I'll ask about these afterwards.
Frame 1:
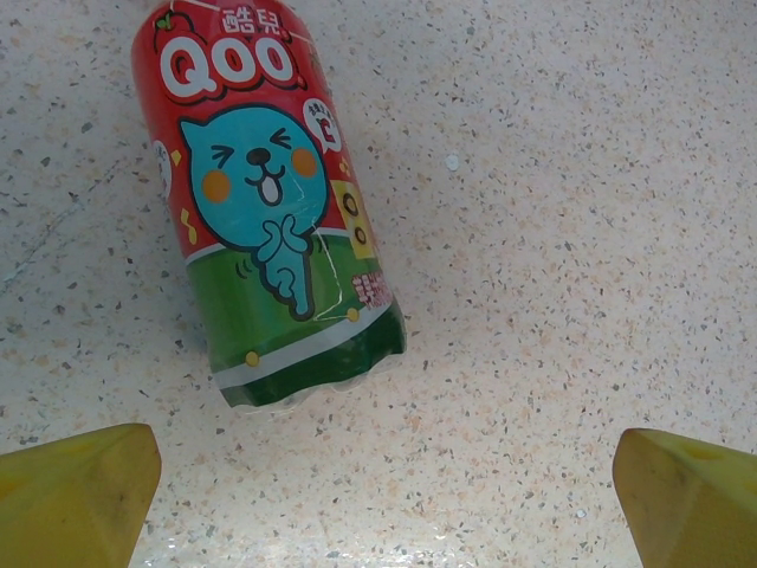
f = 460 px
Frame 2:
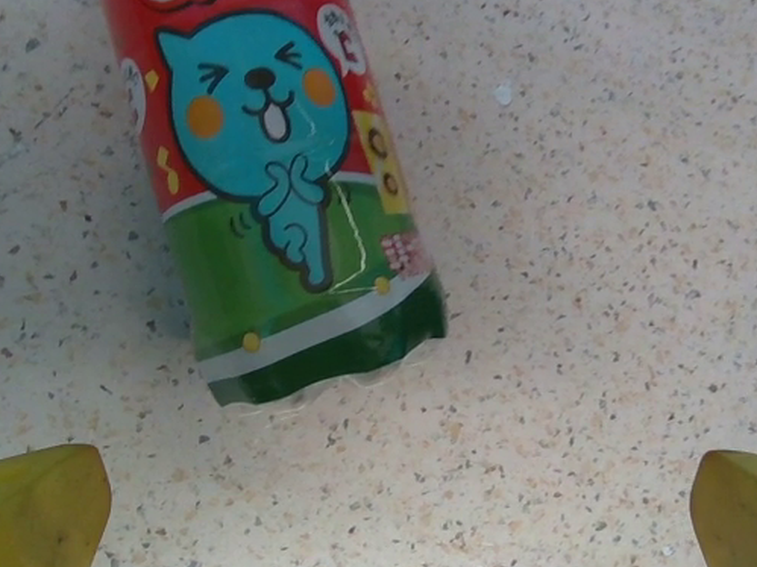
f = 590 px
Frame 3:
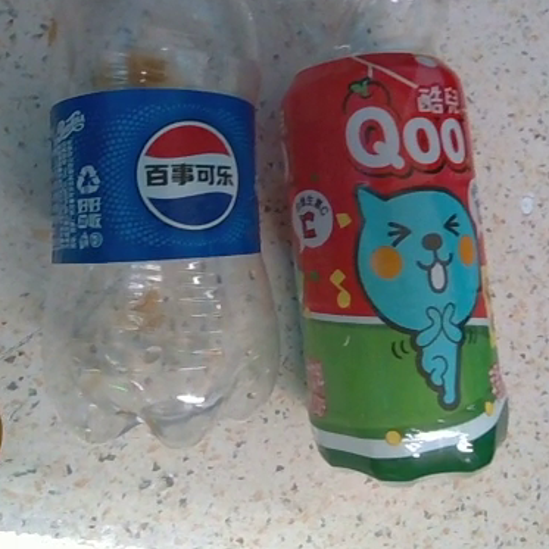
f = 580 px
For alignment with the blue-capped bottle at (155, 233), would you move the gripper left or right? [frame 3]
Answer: Left
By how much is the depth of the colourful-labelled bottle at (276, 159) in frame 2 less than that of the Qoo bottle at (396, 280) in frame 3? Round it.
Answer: 0.04 m
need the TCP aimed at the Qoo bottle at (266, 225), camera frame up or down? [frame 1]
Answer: Up
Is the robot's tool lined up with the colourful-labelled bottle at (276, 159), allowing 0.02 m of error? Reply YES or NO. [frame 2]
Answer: NO
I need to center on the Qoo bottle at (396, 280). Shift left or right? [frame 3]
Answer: Right
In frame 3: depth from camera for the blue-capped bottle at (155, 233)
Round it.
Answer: Around 0.14 m
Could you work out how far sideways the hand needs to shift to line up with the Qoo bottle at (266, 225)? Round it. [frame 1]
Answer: Left: 0.03 m
